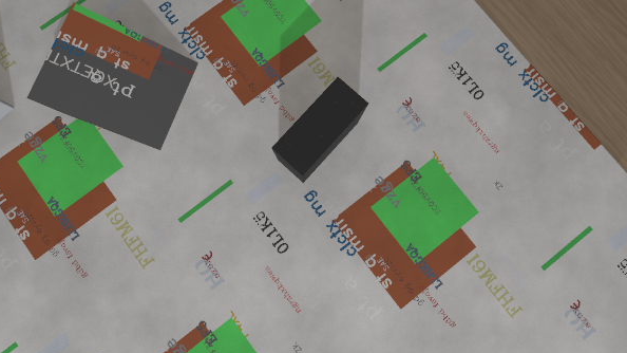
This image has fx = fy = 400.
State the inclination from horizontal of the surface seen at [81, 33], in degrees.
roughly 23°

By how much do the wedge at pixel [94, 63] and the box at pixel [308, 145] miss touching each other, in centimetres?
roughly 8.9 centimetres

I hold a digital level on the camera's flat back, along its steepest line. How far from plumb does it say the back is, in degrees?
roughly 84°

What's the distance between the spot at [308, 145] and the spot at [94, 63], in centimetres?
roughly 17.4 centimetres

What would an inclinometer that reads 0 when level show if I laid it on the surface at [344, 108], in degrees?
roughly 0°

